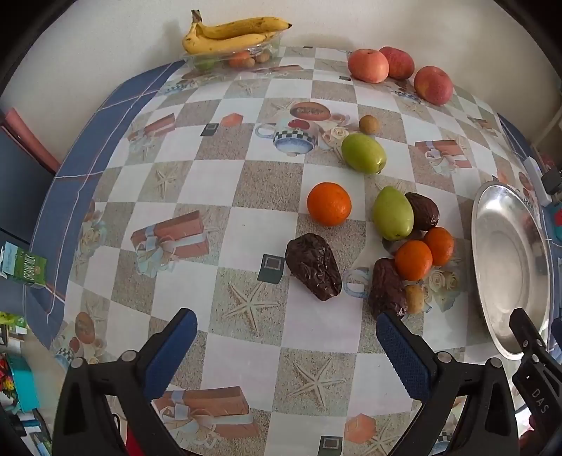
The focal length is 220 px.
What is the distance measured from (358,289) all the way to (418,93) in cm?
36.5

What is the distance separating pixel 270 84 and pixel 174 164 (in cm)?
19.1

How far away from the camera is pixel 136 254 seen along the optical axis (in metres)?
0.193

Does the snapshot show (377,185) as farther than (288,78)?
No

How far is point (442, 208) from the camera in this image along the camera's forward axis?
7.71 inches

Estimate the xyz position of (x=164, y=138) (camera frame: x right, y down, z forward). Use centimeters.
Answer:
(-16.8, -15.3, 24.1)

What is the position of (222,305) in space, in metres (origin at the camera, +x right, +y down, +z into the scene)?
(-0.054, 0.050, 0.177)

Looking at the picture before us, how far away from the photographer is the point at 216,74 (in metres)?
0.294

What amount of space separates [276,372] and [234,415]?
0.059 m

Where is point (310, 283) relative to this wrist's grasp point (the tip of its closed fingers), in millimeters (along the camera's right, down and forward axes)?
(19, -8, 28)

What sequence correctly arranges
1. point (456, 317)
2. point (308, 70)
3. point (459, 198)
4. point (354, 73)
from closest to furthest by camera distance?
point (456, 317) < point (459, 198) < point (354, 73) < point (308, 70)

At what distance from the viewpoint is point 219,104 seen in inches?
9.95

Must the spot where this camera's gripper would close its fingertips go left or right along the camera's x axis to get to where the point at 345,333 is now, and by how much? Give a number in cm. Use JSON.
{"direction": "right", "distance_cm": 5.1}

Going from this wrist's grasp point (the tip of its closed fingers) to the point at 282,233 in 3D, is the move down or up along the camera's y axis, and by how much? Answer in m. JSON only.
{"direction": "up", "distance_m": 0.047}

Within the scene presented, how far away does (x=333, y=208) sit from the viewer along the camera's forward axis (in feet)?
0.548

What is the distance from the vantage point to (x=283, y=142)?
22.6 cm

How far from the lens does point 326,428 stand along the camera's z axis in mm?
135

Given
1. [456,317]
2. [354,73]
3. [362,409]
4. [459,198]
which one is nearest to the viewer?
[362,409]

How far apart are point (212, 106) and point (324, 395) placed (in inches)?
14.59

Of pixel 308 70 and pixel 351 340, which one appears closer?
pixel 351 340

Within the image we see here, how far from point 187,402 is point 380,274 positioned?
0.206m

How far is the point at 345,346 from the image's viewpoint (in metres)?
0.162

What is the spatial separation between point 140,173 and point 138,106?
0.218 metres

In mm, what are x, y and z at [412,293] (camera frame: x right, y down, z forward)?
(106, 38, 154)

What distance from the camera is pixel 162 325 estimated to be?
17.2 centimetres

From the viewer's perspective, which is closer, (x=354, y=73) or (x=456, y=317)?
(x=456, y=317)

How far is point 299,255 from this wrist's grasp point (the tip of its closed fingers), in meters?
0.040
